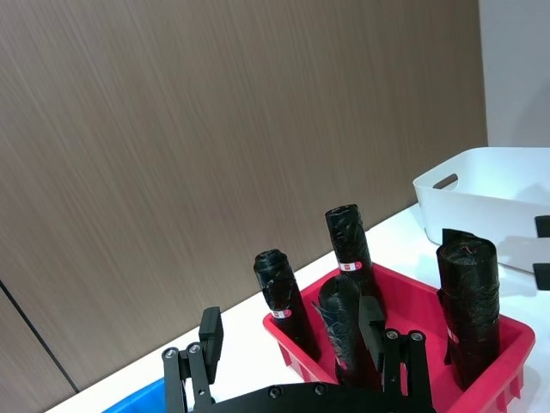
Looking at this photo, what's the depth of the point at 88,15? Maybe 44.0 centimetres.
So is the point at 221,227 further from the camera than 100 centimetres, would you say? No
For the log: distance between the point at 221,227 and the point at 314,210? It's about 18.5 centimetres.
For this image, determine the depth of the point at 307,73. About 59.3 centimetres from the camera.
